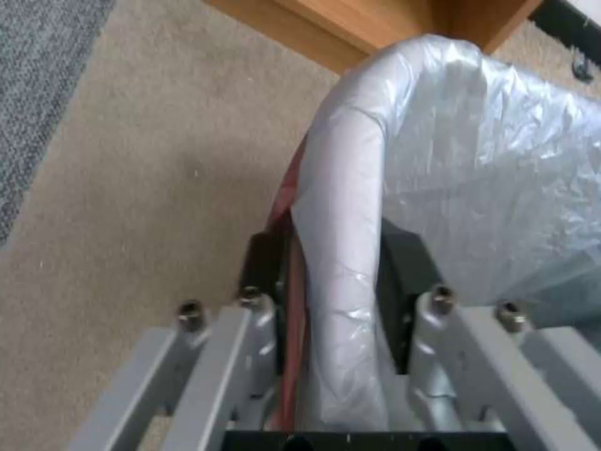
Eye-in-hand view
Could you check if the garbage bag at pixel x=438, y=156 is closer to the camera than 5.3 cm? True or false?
False.
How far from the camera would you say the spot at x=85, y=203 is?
30.2 cm.
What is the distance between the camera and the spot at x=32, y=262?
27.4 cm.
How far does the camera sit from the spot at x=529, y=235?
15.1 cm.
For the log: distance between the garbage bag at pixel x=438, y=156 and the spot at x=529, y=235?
7.0 cm.
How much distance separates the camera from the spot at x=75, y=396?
26.4 cm.
